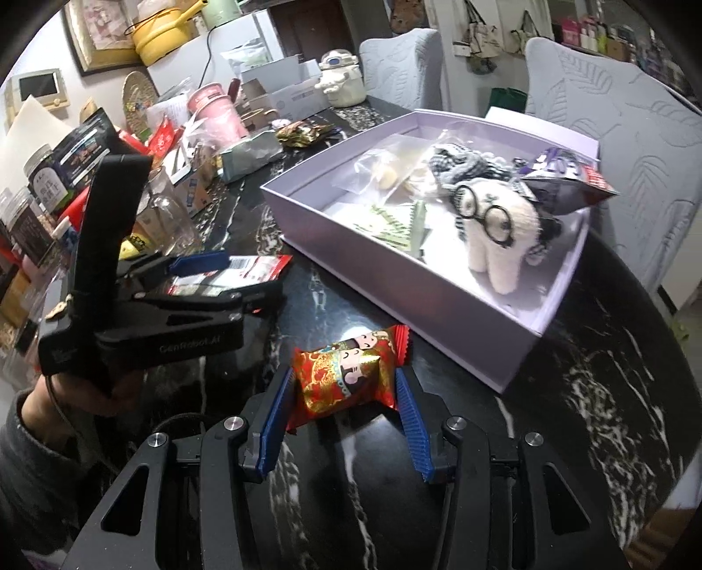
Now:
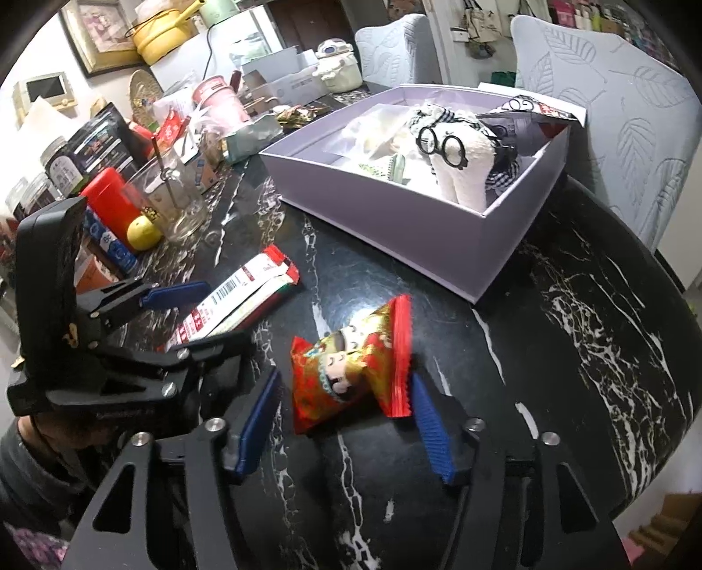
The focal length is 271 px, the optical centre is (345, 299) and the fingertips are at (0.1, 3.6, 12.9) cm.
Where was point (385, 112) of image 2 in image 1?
[402, 145]
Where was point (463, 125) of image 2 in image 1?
[506, 187]
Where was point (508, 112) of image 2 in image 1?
[555, 178]
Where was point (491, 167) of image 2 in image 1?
[533, 243]
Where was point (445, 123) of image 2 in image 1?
[483, 180]
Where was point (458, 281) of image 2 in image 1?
[487, 371]
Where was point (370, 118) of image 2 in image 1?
[386, 152]
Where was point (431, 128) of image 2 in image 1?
[469, 186]
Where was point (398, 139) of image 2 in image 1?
[415, 177]
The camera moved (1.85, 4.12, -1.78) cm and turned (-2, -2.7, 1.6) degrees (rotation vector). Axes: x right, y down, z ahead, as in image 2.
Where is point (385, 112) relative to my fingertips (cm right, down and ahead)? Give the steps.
In image 1: (402, 145)
Lens distortion: large, but it has little effect on this depth
Without the rotation = (402, 145) rotated by (2, 2.7, -1.6) degrees = (412, 129)
Shift in x = 412 - 385 = 27 px
Pixels from centre = 412 - 345 = 67 px
Depth = (focal length * move right - pixels from centre * move ahead) / shift = (271 * 1.85 - 67 * (-1.78)) / 27 = (501.35 - (-119.26)) / 27 = 620.61 / 27 = 23.0 cm
Right of the camera ~ 4.1 cm
Down from the camera ~ -19.5 cm
From the fingertips = (right, down, depth) - fingertips = (4.1, -19.5, 23.0) - (0.1, 3.6, 12.9) = (4.0, -23.1, 10.1) cm
Would closing now pinch that exact spot? no
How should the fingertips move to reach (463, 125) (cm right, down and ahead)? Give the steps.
In image 1: (506, 187)
Lens distortion: large, but it has little effect on this depth
Without the rotation = (506, 187) rotated by (2, 2.7, -1.6) degrees = (523, 167)
Shift in x = 523 - 463 = 60 px
Pixels from centre = 523 - 345 = 178 px
Depth = (focal length * move right - pixels from centre * move ahead) / shift = (271 * 1.85 - 178 * (-1.78)) / 60 = (501.35 - (-316.84)) / 60 = 818.19 / 60 = 13.6 cm
Right of the camera ~ 7.6 cm
Down from the camera ~ -11.3 cm
From the fingertips = (right, down, depth) - fingertips = (7.6, -11.3, 13.6) - (0.1, 3.6, 12.9) = (7.5, -14.9, 0.7) cm
Would closing now pinch that exact spot? no
